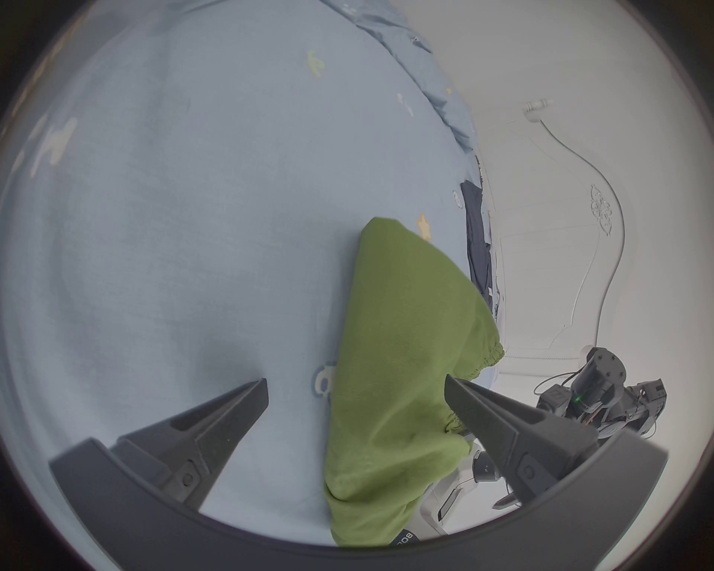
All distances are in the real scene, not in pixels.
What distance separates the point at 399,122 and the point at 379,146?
0.107m

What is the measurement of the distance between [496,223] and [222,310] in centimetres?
104.0

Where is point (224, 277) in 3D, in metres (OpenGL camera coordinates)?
(-0.062, 0.004, -0.080)

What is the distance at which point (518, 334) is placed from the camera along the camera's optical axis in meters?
0.654

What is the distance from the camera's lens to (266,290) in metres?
0.094

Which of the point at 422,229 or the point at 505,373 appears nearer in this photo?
the point at 422,229

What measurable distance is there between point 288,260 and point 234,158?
6.6cm

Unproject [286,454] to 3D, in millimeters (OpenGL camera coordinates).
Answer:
(-43, -103, -90)

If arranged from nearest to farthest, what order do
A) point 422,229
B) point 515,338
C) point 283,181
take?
point 283,181 < point 422,229 < point 515,338

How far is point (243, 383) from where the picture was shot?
81mm

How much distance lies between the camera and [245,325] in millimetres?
86

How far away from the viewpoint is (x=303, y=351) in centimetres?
10.8

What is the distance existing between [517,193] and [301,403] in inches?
43.39

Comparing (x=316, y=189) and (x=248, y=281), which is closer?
(x=248, y=281)

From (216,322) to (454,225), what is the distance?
0.393 m

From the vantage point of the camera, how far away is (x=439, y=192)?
0.300 meters

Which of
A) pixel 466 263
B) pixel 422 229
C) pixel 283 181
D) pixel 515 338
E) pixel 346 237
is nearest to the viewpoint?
pixel 283 181

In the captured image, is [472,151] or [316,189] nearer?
[316,189]

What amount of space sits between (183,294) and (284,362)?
0.202ft

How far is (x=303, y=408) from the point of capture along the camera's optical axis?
10.3cm

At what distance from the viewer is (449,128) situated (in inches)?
19.09

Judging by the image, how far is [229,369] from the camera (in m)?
0.077

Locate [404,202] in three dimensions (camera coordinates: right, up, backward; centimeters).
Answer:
(5.3, 9.3, -20.3)
